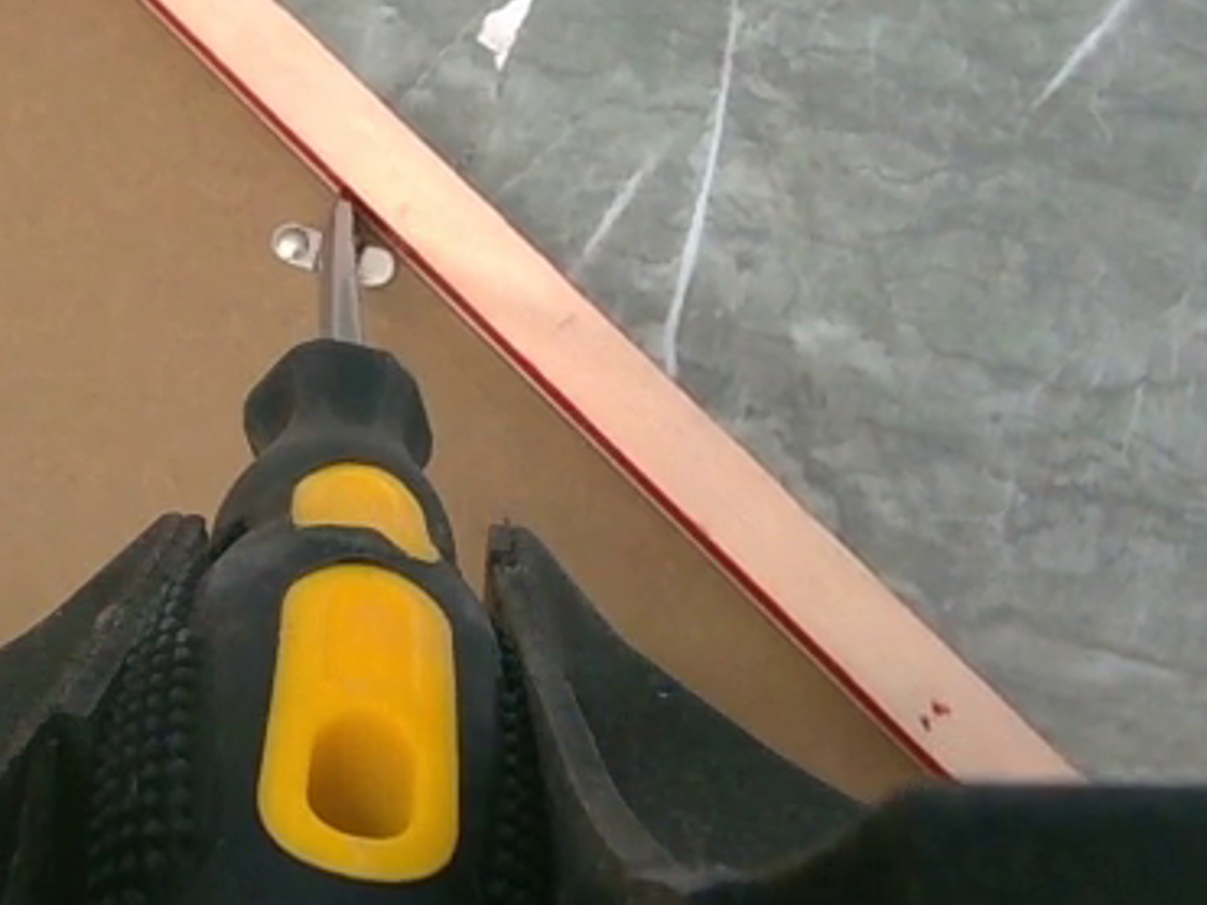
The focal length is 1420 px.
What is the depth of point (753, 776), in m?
0.082
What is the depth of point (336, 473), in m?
0.136
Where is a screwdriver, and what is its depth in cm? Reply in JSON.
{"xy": [310, 776], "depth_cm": 9.4}
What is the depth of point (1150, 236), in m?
0.271
